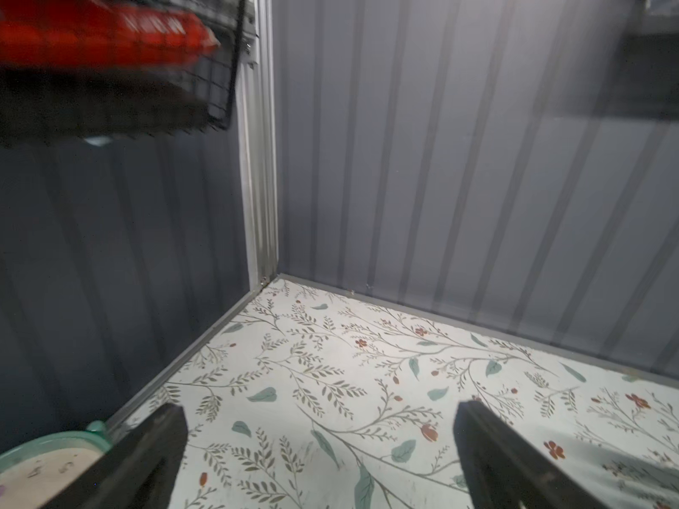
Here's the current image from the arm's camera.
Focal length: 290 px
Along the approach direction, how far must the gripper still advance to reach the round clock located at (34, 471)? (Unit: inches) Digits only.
2.5

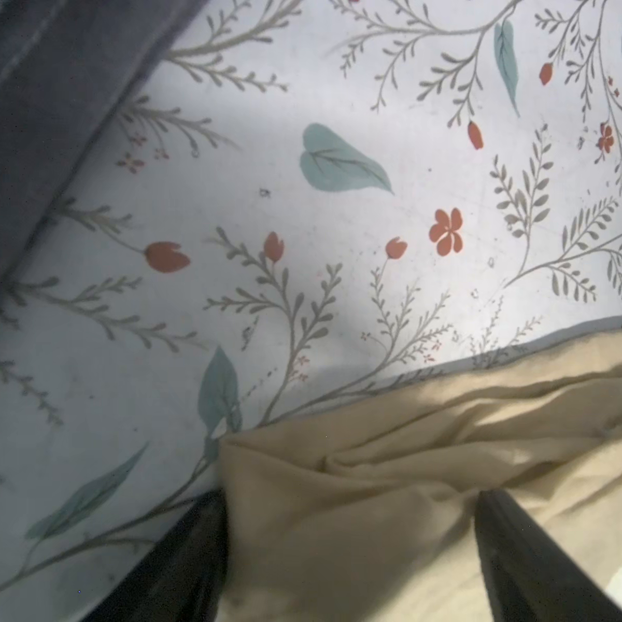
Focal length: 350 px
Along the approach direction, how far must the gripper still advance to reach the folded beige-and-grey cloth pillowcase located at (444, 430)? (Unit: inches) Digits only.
1.2

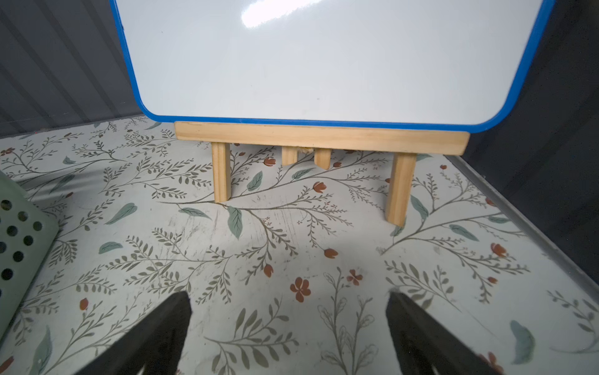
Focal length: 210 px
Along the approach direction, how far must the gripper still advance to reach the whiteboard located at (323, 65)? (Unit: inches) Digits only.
3.7

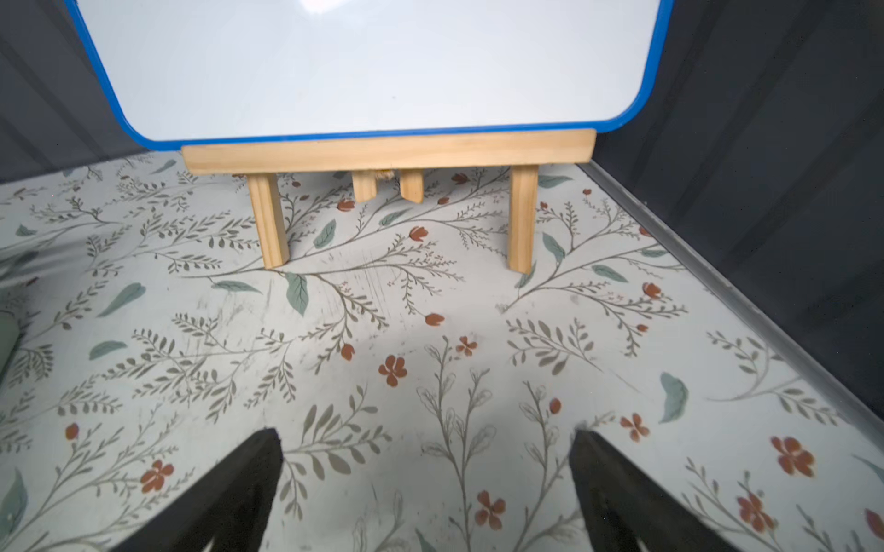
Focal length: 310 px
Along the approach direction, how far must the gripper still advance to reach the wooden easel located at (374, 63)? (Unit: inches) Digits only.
4.1

